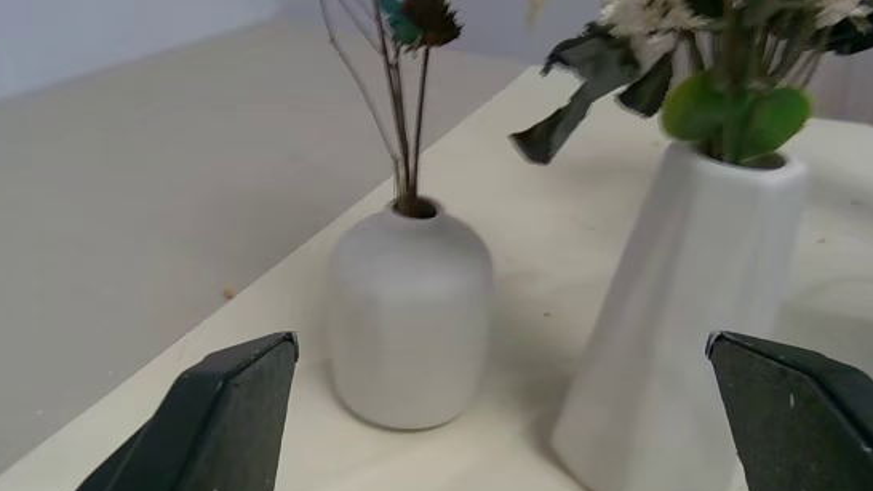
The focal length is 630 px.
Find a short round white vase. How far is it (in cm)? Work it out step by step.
Location: (411, 282)
Edge pixels: (328, 311), (489, 319)
Apparent span = √((489 − 328)² + (319 − 311)²) = 161 px
True span ≈ 6.9 cm
Distance from the camera = focal length × true span ÷ apparent span = 630 × 6.9 ÷ 161 = 27.0 cm
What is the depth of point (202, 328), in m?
0.331
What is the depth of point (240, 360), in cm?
8.4
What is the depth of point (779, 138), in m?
0.193
